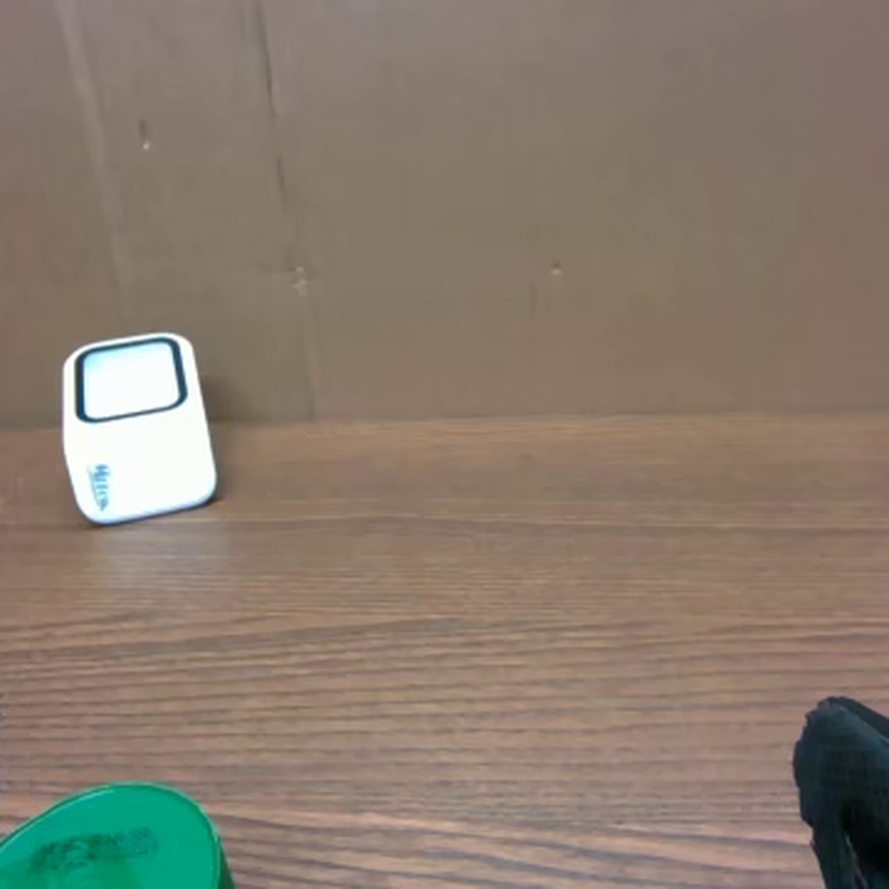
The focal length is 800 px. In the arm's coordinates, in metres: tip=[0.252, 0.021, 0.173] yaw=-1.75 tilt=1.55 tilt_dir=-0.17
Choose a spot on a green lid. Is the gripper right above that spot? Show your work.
Green lid: pixel (124, 838)
Going straight down, the gripper lands: below the image
Error right in the image: about -0.085 m
Error up in the image: about 0.070 m
Image right, in the arm's axes = (cos(yaw), sin(yaw)) = (cos(-1.75), sin(-1.75)) = (-0.178, -0.984)
Image up, in the arm's axes = (-sin(yaw), cos(yaw)) = (0.984, -0.178)
Move = error right * image right + error up * image up = -0.085 * (-0.178, -0.984) + 0.070 * (0.984, -0.178) = (0.084, 0.071) m
Target = tip + move = (0.252, 0.021) + (0.084, 0.071) = (0.336, 0.092) m
Length of the move = sqrt(0.084^2 + 0.071^2) = 0.110 m
Lined up (within 0.02 m)? 0.110 >= 0.02, so no
